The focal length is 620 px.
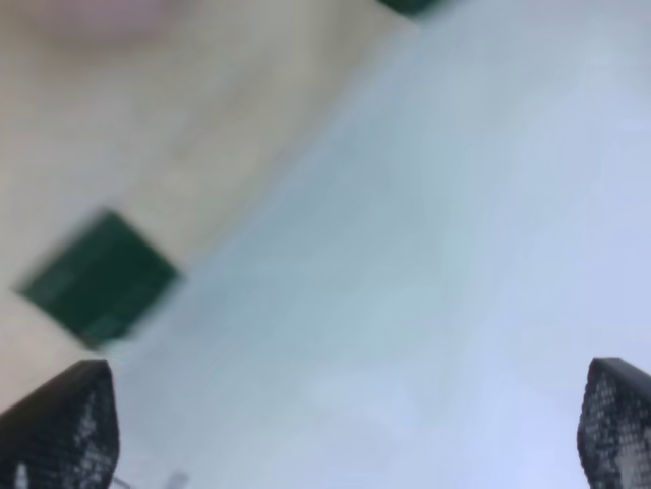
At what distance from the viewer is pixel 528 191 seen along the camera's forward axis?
0.221 m

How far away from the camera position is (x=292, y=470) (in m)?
0.246

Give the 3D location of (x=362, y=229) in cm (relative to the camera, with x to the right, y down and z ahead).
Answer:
(1.3, -0.6, 23.3)

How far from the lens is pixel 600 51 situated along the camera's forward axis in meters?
0.213

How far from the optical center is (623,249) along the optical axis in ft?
0.709

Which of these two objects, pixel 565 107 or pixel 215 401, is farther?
pixel 215 401

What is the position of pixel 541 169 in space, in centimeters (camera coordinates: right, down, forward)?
(7.6, -2.7, 22.0)

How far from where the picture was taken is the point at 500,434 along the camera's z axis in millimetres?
228

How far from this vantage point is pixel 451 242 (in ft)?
0.737

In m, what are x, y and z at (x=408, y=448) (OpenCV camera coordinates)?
(0.030, 0.076, 0.233)

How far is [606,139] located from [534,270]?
0.051 meters

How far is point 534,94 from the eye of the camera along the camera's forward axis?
21.7 cm

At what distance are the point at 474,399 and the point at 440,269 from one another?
4.9cm

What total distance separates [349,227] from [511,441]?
0.321 ft

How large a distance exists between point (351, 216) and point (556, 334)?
8.5cm

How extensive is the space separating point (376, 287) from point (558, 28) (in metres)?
0.110

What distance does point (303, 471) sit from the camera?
24.5 cm

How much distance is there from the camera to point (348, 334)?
0.237 meters

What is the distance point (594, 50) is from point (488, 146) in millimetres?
47
